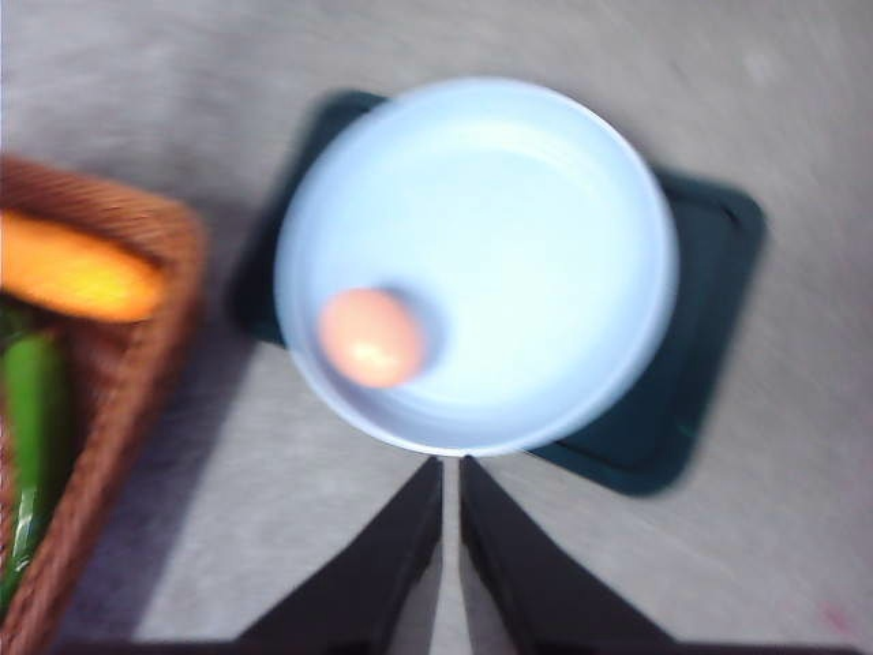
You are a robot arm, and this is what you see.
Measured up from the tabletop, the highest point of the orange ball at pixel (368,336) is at 4.6 centimetres.
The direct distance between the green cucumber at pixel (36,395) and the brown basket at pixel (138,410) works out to 7.7 centimetres.
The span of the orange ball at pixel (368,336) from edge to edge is 5.3 centimetres.
